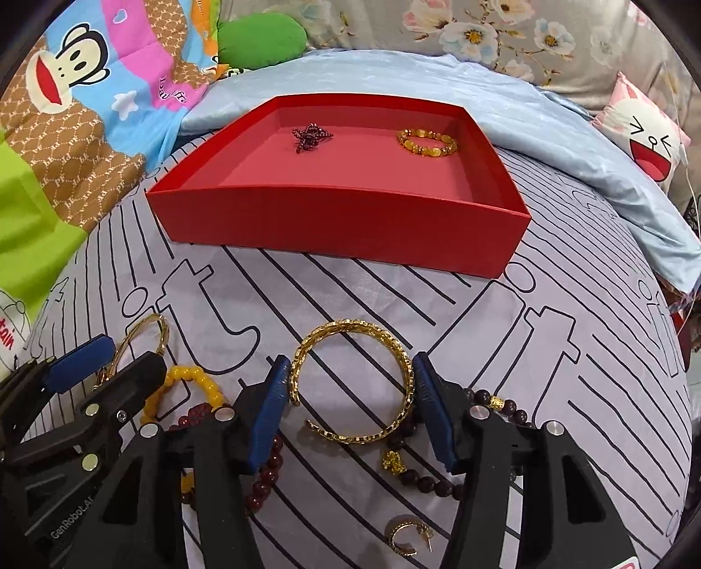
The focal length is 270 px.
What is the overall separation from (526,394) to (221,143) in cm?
30.6

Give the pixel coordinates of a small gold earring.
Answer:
(407,540)

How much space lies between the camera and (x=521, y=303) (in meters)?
0.143

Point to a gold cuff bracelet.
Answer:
[355, 381]

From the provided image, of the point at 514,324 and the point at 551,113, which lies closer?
the point at 514,324

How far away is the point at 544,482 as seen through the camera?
4.4cm

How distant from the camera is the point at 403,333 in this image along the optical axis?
13.5 centimetres

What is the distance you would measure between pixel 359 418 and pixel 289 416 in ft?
0.103

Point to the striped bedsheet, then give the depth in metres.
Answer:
(394, 302), 0.145 metres

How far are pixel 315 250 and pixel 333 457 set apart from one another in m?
0.115

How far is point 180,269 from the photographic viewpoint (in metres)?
0.164

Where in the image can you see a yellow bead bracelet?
[192,384]

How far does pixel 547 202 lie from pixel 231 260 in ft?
0.950

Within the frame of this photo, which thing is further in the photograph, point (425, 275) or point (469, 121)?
point (469, 121)

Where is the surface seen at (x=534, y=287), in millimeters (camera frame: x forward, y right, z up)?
(150, 121, 5)

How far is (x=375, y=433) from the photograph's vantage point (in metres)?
0.106

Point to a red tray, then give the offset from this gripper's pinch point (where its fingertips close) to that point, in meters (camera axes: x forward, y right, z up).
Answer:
(341, 226), offset (0.013, -0.006, 0.073)

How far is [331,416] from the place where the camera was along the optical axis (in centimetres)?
11.2

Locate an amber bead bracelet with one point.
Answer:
(427, 141)

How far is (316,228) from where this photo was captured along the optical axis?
146 mm

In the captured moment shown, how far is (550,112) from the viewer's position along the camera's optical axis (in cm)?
44.4

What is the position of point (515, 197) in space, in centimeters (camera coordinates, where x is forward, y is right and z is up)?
(12.7, 9.3, 5.5)

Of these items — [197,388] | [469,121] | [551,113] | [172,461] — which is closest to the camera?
[172,461]
